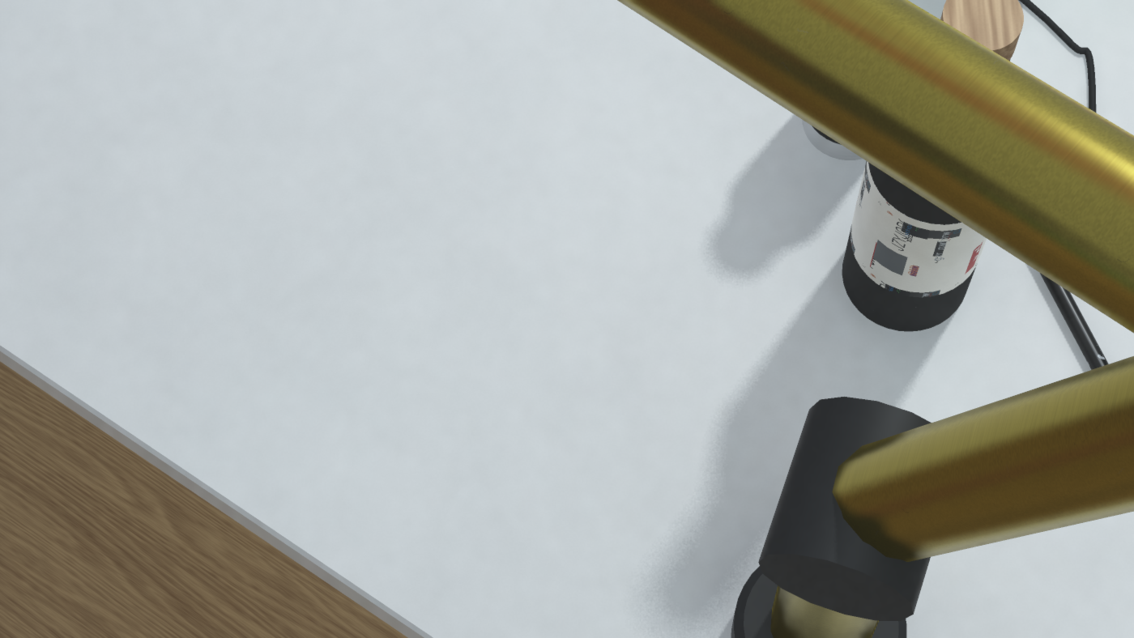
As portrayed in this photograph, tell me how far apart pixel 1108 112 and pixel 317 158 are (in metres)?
0.390

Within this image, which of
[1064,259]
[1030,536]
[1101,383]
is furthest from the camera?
[1030,536]

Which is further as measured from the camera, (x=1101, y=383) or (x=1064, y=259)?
(x=1101, y=383)

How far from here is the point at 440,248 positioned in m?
0.988

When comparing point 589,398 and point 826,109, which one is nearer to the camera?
point 826,109

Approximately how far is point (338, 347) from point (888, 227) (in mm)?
267

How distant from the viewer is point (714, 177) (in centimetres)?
100.0

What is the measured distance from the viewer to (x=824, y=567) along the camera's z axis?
702 millimetres

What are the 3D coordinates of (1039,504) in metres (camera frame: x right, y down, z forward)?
(0.140, 0.055, 0.610)

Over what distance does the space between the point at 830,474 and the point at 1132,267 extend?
0.208m

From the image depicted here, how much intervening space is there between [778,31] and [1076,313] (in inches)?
17.25

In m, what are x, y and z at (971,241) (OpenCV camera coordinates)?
(0.174, -0.033, 0.885)

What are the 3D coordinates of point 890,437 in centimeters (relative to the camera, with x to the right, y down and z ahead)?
(10.9, 4.0, 69.2)

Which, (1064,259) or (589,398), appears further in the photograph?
(589,398)

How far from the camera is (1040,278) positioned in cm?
97.4

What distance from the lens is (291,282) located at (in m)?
0.983

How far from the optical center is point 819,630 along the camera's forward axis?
31.74 inches

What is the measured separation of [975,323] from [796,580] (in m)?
0.279

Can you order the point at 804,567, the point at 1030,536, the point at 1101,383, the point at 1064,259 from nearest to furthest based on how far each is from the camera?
1. the point at 1064,259
2. the point at 1101,383
3. the point at 804,567
4. the point at 1030,536

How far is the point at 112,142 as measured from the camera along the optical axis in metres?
1.016

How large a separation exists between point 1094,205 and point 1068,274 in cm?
2.1

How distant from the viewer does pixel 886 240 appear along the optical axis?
891 mm

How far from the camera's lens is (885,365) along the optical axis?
3.145ft
